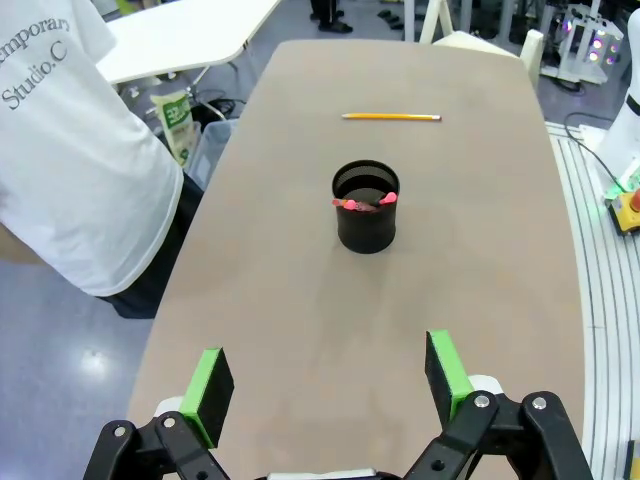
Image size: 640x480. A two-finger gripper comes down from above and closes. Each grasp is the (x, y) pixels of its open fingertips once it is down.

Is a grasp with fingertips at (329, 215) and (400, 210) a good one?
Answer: Yes

